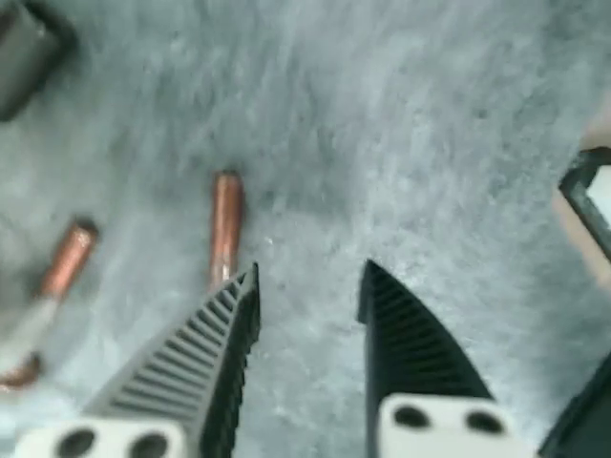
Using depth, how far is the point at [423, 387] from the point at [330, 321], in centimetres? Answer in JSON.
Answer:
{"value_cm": 8.0}
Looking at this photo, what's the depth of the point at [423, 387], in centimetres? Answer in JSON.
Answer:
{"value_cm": 8.4}
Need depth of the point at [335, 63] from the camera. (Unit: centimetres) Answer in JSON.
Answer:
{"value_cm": 13.1}
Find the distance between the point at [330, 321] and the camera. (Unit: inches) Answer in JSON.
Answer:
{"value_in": 6.4}
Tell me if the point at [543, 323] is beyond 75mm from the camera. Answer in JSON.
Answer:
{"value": true}
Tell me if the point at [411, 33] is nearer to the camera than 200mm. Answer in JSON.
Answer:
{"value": true}
